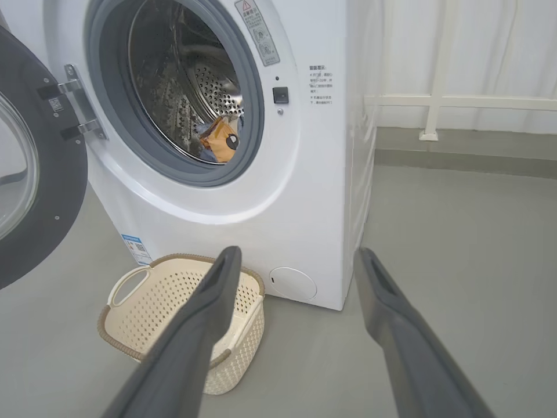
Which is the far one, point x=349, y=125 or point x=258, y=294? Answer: Point x=258, y=294.
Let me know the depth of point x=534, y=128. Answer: 980 mm.
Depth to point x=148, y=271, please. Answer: 597 mm.
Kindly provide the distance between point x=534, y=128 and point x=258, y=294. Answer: 1157 mm.
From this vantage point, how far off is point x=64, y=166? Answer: 499 mm.
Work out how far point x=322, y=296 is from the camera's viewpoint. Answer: 562 mm.
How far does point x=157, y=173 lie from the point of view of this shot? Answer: 566 mm.
